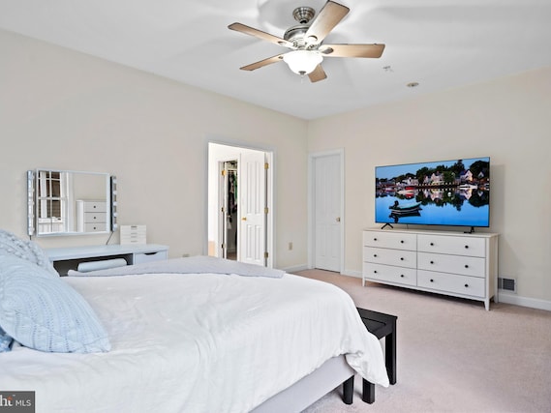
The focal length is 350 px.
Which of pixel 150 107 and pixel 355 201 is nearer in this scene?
pixel 150 107

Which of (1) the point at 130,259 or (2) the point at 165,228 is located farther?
(2) the point at 165,228

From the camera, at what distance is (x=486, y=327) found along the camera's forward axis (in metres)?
3.10

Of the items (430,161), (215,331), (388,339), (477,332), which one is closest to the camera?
(215,331)

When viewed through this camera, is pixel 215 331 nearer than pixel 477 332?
Yes

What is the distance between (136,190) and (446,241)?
135 inches

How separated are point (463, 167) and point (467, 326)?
1.76 metres

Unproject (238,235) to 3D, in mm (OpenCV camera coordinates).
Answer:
(-614, 484, 5829)

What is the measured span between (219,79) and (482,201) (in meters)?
3.22

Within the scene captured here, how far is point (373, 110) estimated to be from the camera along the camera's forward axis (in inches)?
194

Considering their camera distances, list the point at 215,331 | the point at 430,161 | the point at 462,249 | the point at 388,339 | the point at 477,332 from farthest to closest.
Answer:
the point at 430,161 > the point at 462,249 > the point at 477,332 > the point at 388,339 > the point at 215,331

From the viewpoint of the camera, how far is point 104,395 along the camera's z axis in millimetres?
958

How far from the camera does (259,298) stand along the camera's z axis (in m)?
1.67

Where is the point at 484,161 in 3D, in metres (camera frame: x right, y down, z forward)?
(2.28, -0.50, 3.79)

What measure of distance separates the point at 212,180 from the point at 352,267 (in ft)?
11.7

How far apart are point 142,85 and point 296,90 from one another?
1770mm

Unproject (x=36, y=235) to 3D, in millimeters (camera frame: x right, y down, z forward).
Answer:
(-2106, 256, 3089)

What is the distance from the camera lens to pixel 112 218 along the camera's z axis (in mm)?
3531

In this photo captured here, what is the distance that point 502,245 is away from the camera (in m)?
3.88

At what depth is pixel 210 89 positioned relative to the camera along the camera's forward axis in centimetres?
430

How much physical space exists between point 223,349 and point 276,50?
2801 millimetres

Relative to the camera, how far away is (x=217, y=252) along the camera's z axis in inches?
265

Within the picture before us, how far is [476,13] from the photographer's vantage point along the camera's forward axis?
2.57m
